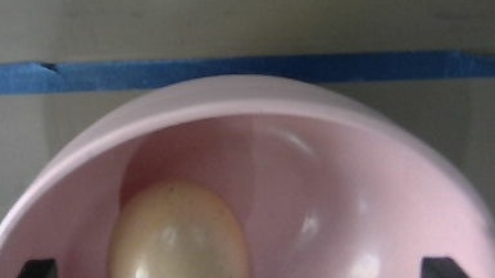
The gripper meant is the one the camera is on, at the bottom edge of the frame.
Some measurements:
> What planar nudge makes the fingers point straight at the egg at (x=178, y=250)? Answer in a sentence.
Slide 1.5 cm left and 0.2 cm up.
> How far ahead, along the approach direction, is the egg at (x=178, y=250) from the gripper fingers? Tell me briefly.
Estimated 0.9 cm.
